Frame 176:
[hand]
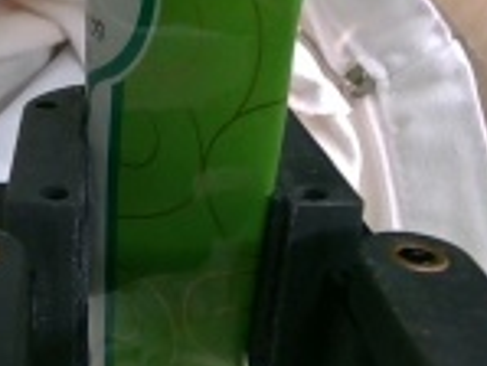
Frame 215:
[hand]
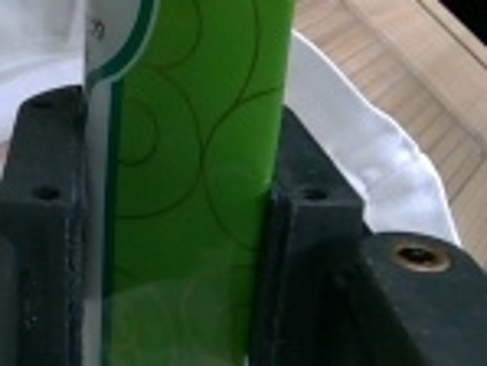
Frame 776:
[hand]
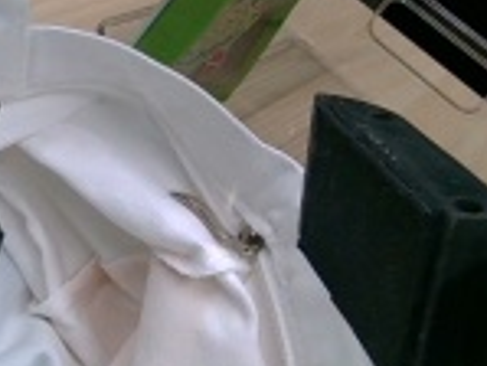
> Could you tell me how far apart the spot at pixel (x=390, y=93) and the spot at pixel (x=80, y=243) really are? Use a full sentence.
The estimated distance from the spot at pixel (x=80, y=243) to the spot at pixel (x=390, y=93) is 32.3cm.
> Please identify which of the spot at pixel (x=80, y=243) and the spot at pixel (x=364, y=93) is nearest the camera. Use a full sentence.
Of the spot at pixel (x=80, y=243) and the spot at pixel (x=364, y=93), nearest the camera position is the spot at pixel (x=80, y=243).
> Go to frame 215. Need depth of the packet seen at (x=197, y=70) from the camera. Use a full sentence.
From where the picture was taken, the packet seen at (x=197, y=70) is about 8.0cm away.
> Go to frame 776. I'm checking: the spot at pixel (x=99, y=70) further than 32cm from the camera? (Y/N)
N
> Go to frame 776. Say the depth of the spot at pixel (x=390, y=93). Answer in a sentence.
The distance between the camera and the spot at pixel (x=390, y=93) comes out to 52.2cm.
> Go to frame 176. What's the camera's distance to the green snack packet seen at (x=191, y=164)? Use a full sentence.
The distance between the lens and the green snack packet seen at (x=191, y=164) is 8.4cm.
